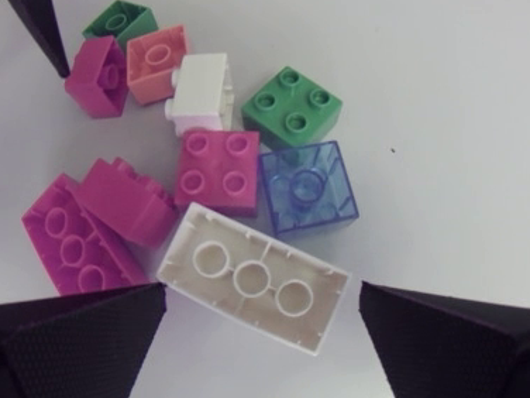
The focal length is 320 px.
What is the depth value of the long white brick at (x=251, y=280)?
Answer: 10.7 cm
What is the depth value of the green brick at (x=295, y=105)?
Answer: 13.0 cm
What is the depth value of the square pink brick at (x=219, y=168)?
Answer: 11.9 cm
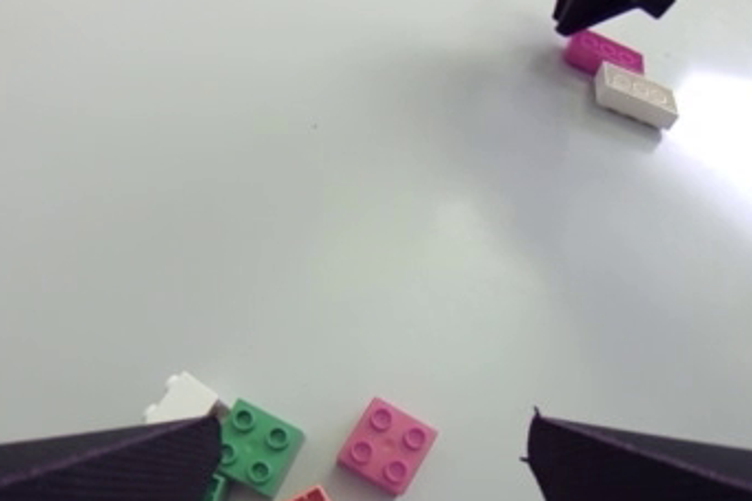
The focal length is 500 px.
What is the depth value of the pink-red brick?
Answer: 19.9 cm
